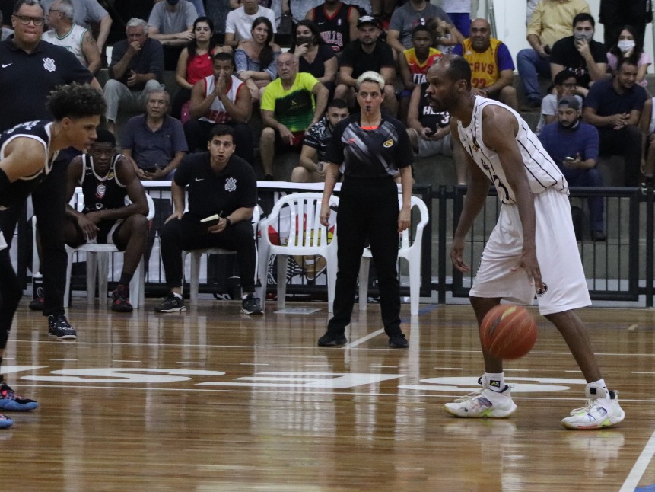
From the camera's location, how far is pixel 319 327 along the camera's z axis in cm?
1238

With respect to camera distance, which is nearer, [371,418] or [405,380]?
[371,418]

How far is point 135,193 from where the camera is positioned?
13825 millimetres

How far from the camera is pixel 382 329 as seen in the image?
1221cm

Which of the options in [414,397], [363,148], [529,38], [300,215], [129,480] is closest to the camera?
[129,480]

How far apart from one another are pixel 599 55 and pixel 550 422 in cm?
1021

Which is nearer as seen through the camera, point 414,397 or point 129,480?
point 129,480

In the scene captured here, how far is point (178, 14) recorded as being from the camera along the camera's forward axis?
60.0 feet

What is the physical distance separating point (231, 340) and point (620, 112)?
259 inches

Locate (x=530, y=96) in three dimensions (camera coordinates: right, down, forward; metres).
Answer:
(2.48, -1.82, 16.95)

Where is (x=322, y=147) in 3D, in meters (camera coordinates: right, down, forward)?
(-0.05, -1.10, 15.61)

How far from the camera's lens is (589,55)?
16.5m

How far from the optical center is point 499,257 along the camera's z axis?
7.12m

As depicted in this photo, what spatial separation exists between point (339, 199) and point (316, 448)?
461 centimetres

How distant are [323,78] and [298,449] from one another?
35.0 ft

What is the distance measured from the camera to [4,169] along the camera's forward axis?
6.61 metres

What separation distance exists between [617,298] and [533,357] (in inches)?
181

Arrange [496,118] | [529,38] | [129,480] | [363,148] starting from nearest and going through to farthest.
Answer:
[129,480]
[496,118]
[363,148]
[529,38]

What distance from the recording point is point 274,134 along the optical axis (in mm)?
16079

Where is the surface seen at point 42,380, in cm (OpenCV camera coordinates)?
(-175, 83, 866)

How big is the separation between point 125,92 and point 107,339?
21.8 feet

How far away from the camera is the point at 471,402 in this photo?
732 centimetres

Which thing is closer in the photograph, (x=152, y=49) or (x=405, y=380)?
(x=405, y=380)
